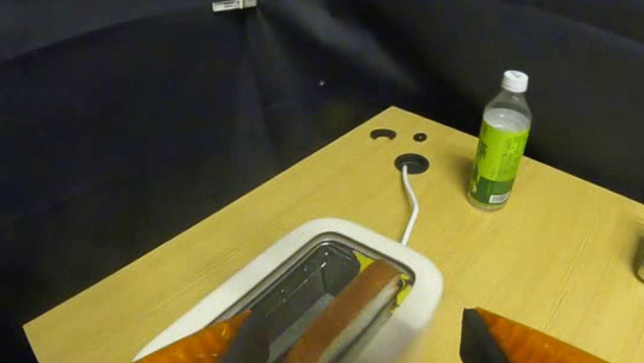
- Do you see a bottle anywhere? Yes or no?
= Yes.
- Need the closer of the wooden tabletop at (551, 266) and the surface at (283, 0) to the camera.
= wooden tabletop at (551, 266)
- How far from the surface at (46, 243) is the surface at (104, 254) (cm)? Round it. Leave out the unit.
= 14
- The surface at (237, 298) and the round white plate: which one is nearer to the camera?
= Not in this picture.
